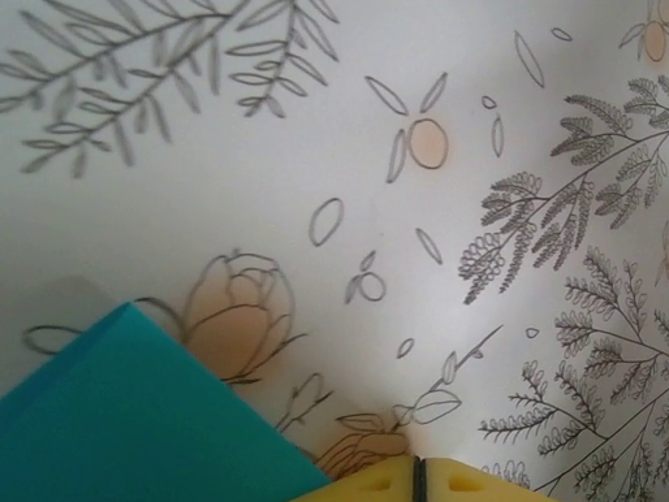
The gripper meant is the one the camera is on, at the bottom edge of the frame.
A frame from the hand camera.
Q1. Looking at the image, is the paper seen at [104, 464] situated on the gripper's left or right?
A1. left

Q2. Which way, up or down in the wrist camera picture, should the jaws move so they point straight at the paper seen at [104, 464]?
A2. up

